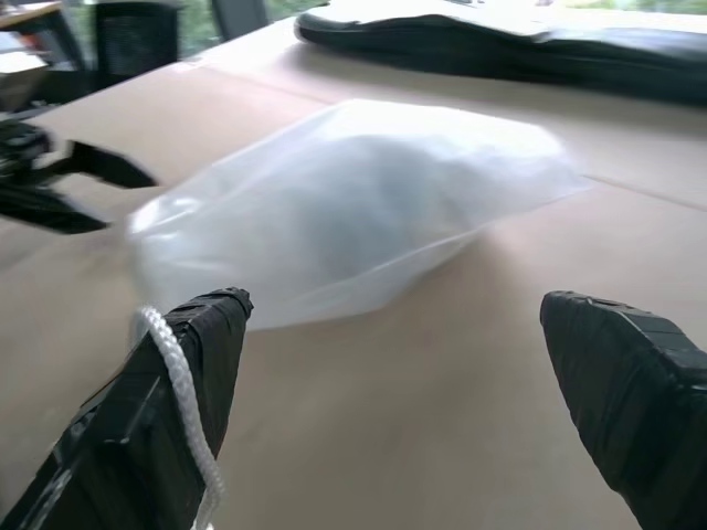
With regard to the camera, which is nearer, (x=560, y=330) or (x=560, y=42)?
(x=560, y=330)

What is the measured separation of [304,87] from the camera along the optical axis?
1.665 ft

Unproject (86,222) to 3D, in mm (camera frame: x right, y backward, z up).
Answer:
(-174, -298, 26)

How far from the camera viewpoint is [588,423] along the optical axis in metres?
0.080

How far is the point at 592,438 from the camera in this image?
0.256 ft

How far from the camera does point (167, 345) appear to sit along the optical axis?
64 mm

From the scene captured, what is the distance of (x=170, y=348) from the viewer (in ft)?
0.208

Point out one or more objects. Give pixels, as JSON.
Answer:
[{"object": "cord", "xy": [182, 391]}]

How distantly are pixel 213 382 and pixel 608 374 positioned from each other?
0.220 ft

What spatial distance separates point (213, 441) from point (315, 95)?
0.465m

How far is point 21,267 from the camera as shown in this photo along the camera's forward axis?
12.73 inches

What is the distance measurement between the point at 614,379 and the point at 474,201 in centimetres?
14.5

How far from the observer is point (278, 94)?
503 mm

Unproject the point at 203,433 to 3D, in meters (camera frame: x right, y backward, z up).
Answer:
(-0.021, -0.067, -0.026)

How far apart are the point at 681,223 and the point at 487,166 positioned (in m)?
0.129

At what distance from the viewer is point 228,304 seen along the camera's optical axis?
89 mm

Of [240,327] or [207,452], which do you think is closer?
[207,452]

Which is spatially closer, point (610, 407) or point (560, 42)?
point (610, 407)
